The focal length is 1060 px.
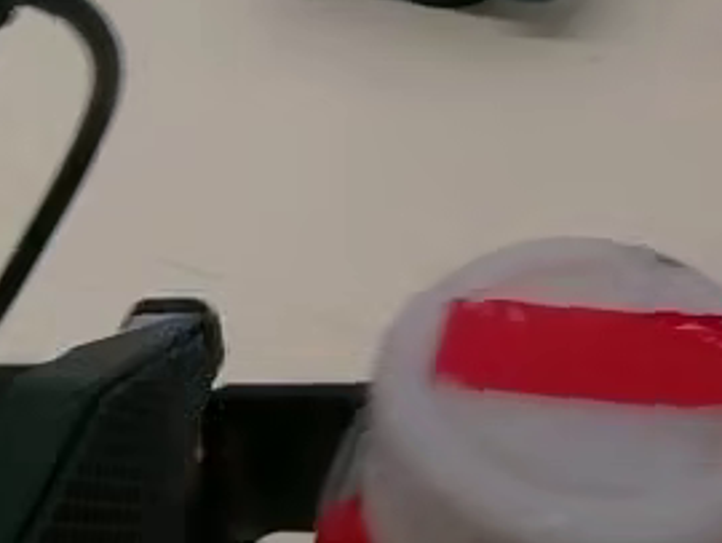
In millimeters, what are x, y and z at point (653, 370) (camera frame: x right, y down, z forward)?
(26, 9, 91)

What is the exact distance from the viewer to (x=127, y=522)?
8.2 cm

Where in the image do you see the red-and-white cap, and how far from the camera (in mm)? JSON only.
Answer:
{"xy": [586, 442], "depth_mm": 87}

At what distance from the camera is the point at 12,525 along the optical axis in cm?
6.9

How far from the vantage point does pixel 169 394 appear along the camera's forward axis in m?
0.094

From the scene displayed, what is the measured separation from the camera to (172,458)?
93 mm

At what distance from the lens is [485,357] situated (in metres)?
0.094

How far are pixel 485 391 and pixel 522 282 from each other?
0.014 m

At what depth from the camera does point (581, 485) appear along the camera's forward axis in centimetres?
8.4

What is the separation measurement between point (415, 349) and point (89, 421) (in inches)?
1.23

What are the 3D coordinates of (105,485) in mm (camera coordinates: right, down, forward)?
(-18, 15, 79)

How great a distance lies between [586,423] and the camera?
0.289 feet

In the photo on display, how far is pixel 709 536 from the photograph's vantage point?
8.2cm
